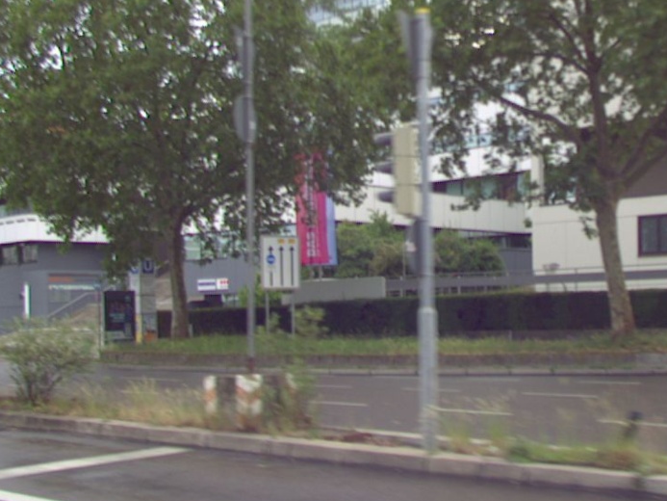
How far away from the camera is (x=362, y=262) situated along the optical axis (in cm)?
4731

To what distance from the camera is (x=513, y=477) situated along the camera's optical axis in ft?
28.3

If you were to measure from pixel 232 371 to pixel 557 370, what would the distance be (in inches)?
422

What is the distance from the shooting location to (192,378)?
31.0 metres

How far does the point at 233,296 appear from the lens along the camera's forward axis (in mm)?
59596

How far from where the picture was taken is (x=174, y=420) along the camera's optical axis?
12381 mm

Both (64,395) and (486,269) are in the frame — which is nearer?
(64,395)

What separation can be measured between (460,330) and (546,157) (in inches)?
367

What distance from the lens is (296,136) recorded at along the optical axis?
33.2m

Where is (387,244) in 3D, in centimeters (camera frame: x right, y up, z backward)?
(287, 29, -4996)

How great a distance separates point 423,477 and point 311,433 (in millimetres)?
2847

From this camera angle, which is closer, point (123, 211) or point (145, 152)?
point (145, 152)

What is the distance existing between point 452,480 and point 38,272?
253ft

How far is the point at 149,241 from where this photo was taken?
122 ft

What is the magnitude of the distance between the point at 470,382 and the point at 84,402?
12.0 metres

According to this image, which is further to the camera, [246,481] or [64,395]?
[64,395]

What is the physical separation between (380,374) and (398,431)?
12.0m

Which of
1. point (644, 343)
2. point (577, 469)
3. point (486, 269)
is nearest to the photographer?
point (577, 469)

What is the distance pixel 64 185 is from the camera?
32.8 m

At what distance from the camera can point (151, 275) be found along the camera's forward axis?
40110 millimetres

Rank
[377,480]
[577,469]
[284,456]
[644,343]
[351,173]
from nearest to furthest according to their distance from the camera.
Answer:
[577,469] → [377,480] → [284,456] → [644,343] → [351,173]

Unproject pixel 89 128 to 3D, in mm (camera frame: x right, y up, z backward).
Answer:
(-8442, 4086, -34599)

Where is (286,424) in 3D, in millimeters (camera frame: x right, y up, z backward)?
(-549, -1996, -11303)
